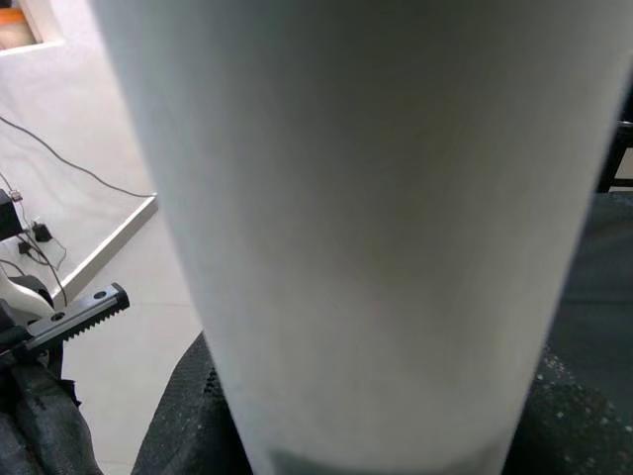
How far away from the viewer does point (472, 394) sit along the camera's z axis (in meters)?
0.061

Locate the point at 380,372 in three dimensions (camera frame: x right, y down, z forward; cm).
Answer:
(0.9, 2.0, 5.8)

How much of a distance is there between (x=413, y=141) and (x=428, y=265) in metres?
0.016

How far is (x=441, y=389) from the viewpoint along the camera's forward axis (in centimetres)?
6.0

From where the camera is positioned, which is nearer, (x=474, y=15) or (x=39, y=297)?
(x=474, y=15)

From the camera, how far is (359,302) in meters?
0.052

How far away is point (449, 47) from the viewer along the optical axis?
0.037 m

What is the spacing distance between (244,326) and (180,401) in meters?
0.019

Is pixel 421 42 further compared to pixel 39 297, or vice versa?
pixel 39 297

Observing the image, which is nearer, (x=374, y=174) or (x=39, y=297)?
(x=374, y=174)

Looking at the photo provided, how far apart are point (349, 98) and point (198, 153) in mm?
19

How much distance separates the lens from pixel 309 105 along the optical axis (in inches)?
1.58

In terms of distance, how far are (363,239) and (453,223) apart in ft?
0.034

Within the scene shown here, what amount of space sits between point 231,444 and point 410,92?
58 millimetres

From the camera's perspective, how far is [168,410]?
0.063 meters

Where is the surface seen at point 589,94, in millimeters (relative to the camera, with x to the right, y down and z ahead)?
(28, -15, 41)

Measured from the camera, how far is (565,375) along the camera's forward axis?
0.065 metres

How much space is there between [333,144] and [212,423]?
0.047 m

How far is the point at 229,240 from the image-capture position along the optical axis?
5.0cm

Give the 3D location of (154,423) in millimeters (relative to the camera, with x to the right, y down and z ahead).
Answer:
(-25, 29, 62)

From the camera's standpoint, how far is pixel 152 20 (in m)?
0.039
